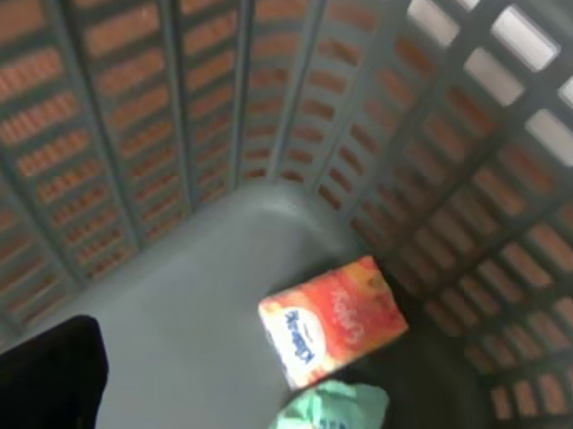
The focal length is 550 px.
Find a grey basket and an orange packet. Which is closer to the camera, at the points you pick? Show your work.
Grey basket: at (525, 106), depth ~ 20.9 cm
Orange packet: at (334, 320), depth ~ 31.5 cm
Compare the depths: 20.9 < 31.5
Answer: grey basket
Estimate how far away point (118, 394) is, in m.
0.292
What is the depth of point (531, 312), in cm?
27.0
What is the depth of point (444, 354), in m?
0.339
